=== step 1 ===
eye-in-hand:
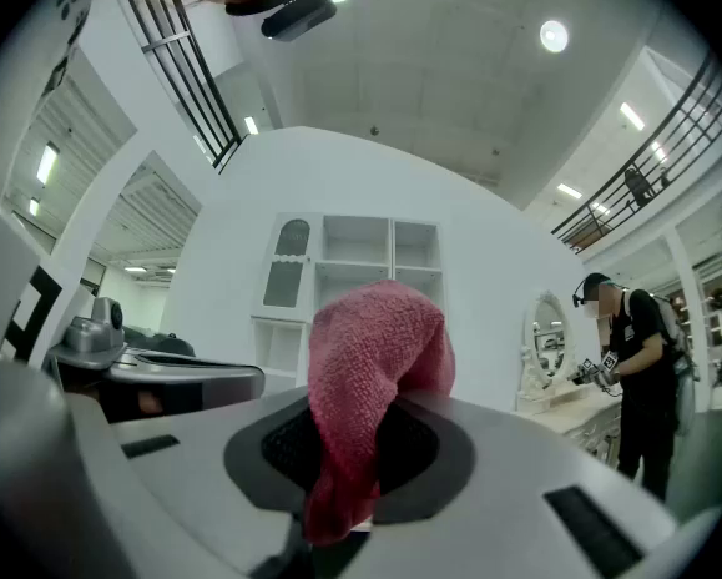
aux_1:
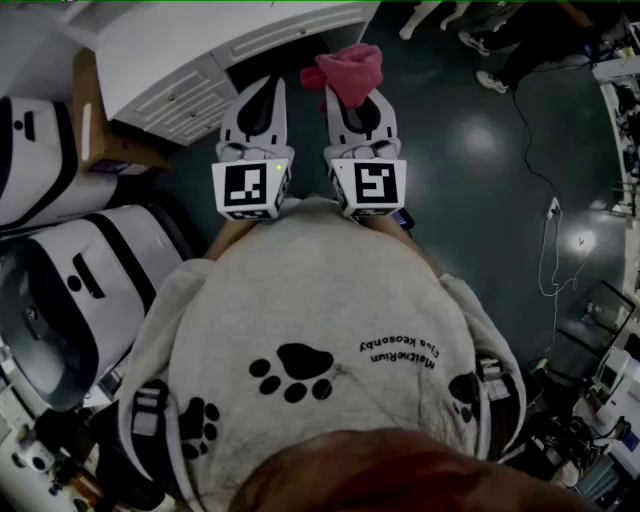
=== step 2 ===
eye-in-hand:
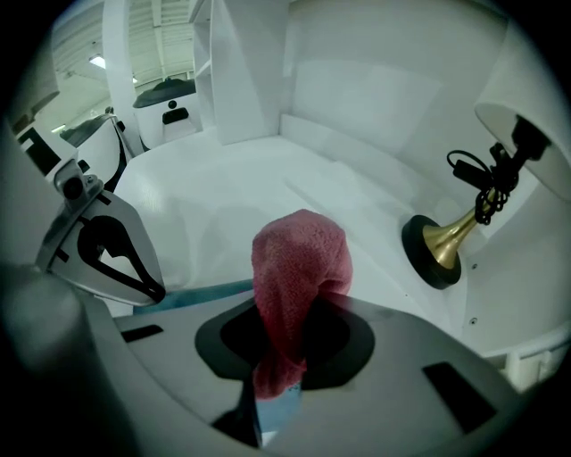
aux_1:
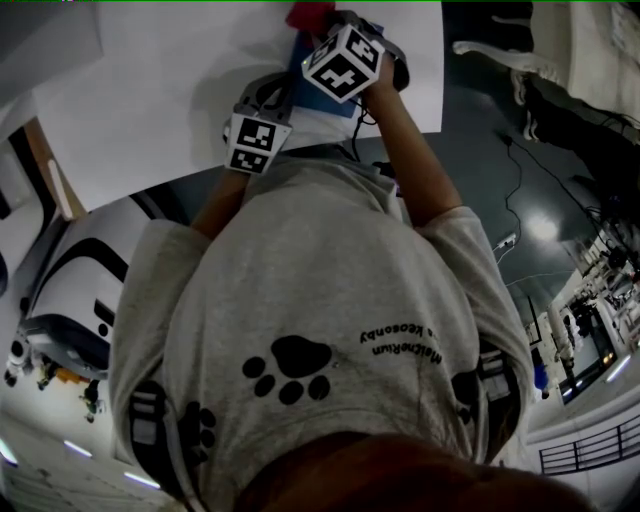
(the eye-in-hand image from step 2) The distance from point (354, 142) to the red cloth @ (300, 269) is 35 cm.
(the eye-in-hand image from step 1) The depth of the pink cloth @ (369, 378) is 7 cm.
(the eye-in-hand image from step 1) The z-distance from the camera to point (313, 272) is 94 cm.
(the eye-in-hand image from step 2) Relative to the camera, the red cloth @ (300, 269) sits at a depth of 8 cm.
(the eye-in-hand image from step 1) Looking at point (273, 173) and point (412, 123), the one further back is point (412, 123).
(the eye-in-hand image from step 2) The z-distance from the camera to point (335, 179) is 26 cm.
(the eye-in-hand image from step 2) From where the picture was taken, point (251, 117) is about 35 cm away.
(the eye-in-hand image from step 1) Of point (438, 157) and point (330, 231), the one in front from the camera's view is point (330, 231).
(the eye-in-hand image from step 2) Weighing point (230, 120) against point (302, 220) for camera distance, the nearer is point (302, 220).
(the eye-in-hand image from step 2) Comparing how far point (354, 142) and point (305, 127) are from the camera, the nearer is point (354, 142).
